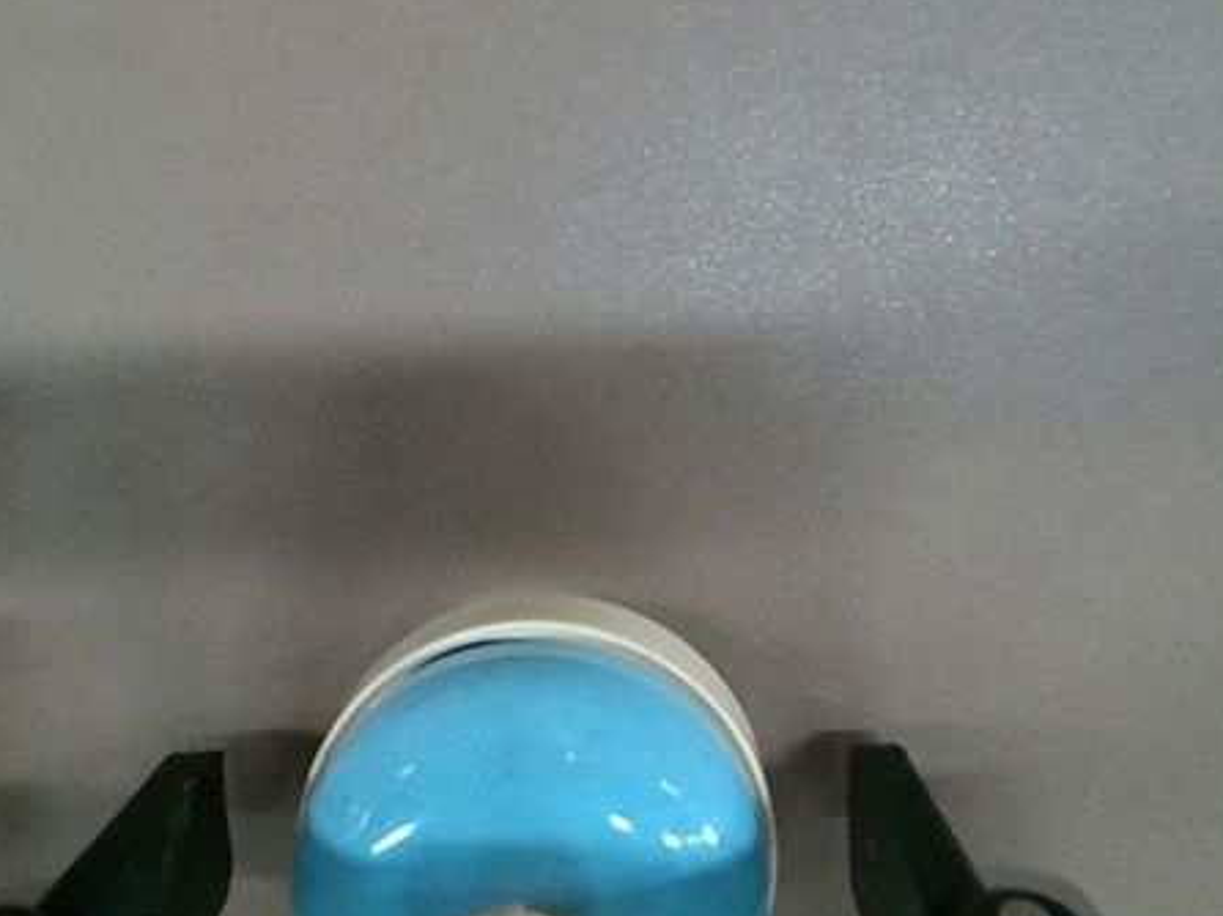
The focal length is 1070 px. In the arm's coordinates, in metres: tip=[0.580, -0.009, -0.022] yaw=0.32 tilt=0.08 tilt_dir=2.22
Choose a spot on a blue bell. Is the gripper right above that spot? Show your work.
Blue bell: pixel (533, 837)
Going straight down, the gripper lands at: (536, 769)
Gap right in the picture ≈ 0.004 m
Gap up in the picture ≈ 0.011 m, after correcting for the viewing angle (in raw pixels, the point is below the landing spot)
Picture right, in the arm's axes = (cos(yaw), sin(yaw)) = (cos(0.32), sin(0.32)) = (0.949, 0.315)
Picture up, in the arm's axes = (-sin(yaw), cos(yaw)) = (-0.315, 0.949)
Move = gap right · picture right + gap up · picture up = 0.004 · (0.949, 0.315) + 0.011 · (-0.315, 0.949) = (0.000, 0.012) m
Goal = tip + move = (0.580, -0.009) + (0.000, 0.012) = (0.580, 0.003) m
Distance to move = √(0.000² + 0.012²) = 0.012 m
Lined up (within 0.02 m)? 0.012 < 0.02, so yes
